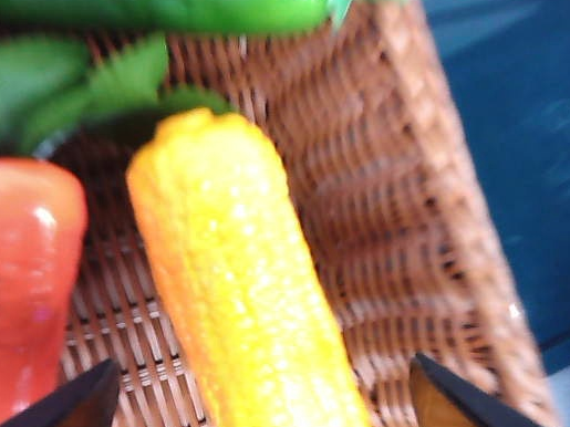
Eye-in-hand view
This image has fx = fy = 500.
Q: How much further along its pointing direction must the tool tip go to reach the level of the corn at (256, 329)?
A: Roughly 1.2 centimetres ahead of the tips.
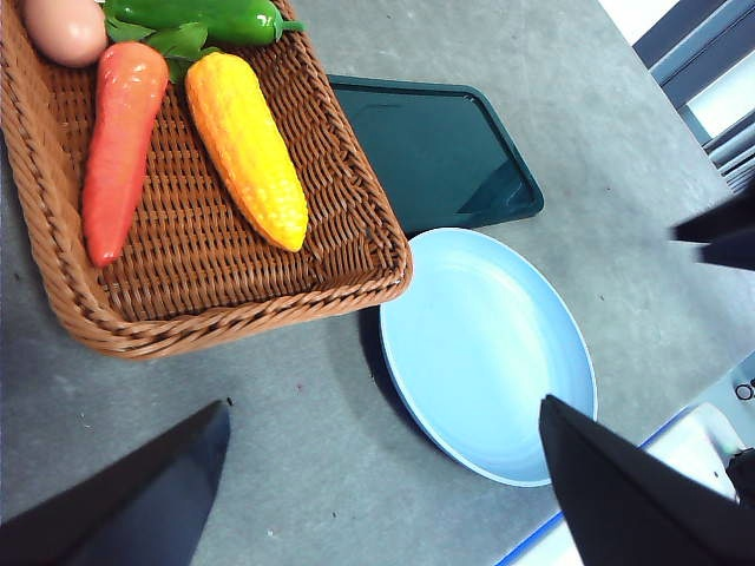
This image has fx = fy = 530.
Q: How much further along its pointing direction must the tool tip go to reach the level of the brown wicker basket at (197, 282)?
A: Roughly 19.0 centimetres ahead of the tips.
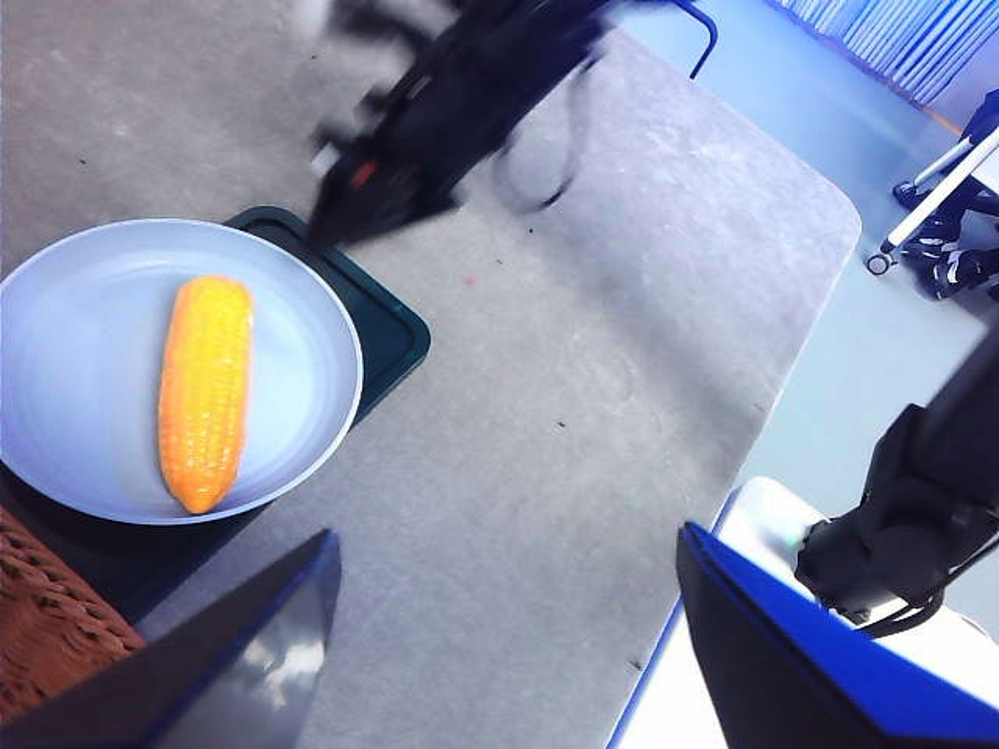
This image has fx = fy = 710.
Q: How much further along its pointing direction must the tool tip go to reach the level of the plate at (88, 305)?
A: Roughly 31.6 centimetres ahead of the tips.
